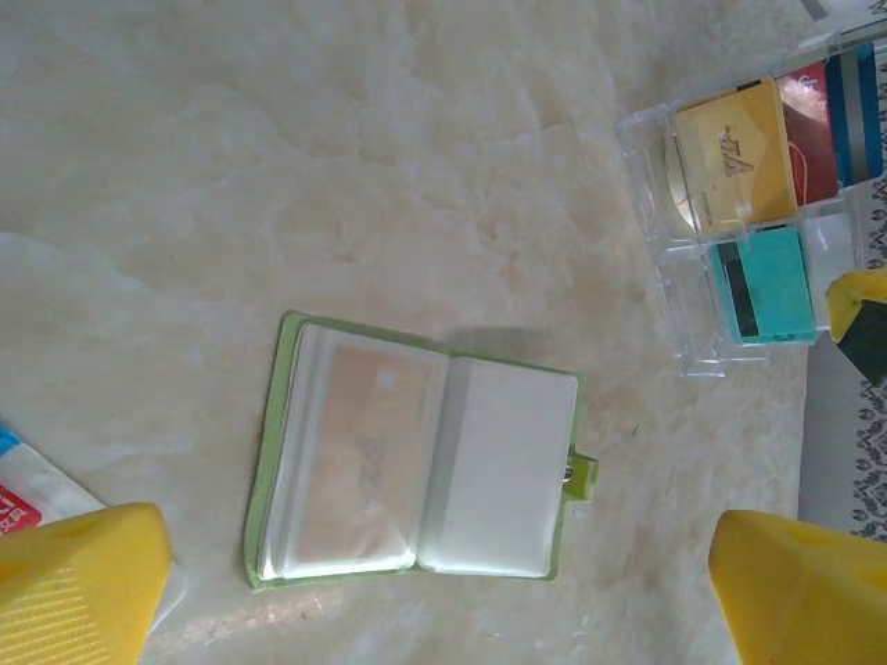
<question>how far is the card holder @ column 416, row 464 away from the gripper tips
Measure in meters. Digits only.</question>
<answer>0.156</answer>
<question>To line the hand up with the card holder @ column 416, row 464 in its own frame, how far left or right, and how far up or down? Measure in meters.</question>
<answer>0.010 left and 0.089 down</answer>
